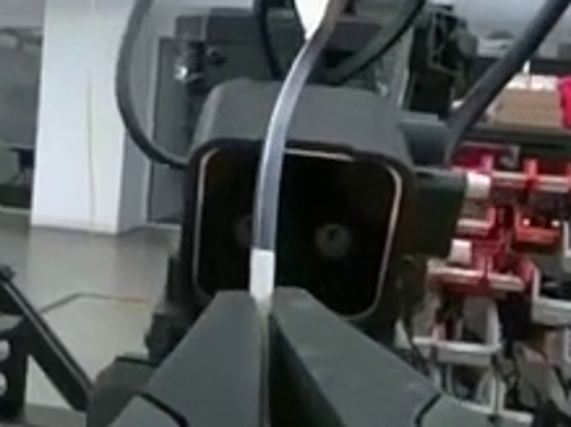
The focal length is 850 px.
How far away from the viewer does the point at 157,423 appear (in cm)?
7.0

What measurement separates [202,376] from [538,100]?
2.270m

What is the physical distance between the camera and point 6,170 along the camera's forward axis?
503.8 centimetres

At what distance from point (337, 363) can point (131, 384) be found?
9.8 cm

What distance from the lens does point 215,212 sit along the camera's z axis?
0.192 metres

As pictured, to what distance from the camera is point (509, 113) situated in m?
2.250

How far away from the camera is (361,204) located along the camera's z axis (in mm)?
190

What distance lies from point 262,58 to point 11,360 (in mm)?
112

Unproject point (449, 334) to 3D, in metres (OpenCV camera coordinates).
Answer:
(0.410, 0.310, 2.258)

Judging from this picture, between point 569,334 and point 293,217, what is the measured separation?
83.08 inches

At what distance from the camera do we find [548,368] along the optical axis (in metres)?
2.204

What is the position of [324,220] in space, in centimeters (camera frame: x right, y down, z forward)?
(0.8, 0.1, 19.3)

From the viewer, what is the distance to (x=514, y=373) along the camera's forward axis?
2.252 m

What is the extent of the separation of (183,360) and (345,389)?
0.64 inches

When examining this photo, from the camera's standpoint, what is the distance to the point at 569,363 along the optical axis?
7.163 feet

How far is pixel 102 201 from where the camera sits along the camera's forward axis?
509.8cm

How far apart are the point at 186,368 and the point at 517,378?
2.276 metres

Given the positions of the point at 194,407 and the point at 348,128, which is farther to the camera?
the point at 348,128

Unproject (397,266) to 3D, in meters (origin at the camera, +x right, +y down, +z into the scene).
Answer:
(0.024, 0.012, 0.195)
